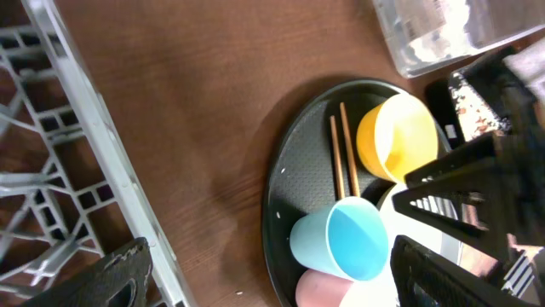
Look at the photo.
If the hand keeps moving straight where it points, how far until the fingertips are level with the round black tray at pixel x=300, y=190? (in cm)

20.9 cm

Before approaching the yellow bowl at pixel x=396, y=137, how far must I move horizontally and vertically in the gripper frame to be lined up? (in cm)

right: 18.1 cm, then down: 8.5 cm

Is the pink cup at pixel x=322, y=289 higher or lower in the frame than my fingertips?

lower

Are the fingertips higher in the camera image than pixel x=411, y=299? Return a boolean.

true

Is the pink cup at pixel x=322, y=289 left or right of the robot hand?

right

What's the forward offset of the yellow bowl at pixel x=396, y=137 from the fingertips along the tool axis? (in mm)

306 mm

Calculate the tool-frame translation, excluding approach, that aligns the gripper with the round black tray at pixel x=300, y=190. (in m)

right: 0.032 m, then down: 0.113 m

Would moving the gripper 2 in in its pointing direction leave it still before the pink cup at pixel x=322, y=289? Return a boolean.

true

